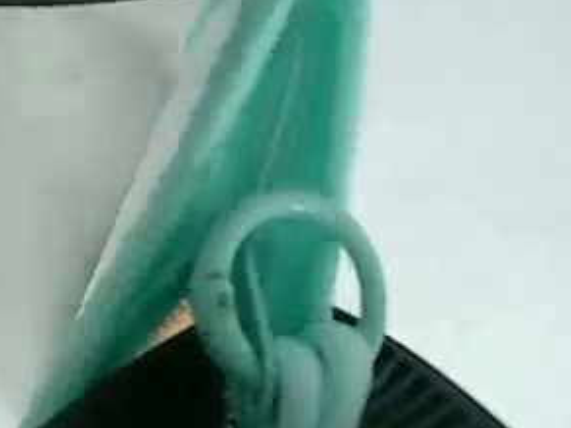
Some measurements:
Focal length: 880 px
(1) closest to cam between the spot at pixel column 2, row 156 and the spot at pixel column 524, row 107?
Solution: spot at pixel column 2, row 156
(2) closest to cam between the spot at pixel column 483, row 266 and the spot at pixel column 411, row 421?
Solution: spot at pixel column 411, row 421
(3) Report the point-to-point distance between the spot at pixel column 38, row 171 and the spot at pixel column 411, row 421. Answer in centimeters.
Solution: 22.0
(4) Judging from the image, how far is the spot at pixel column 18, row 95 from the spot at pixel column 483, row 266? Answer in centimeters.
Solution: 20.6
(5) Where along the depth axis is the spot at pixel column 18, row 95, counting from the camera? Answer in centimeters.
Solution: 29.3
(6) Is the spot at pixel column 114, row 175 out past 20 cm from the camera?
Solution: yes
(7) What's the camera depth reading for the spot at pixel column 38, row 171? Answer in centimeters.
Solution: 30.1
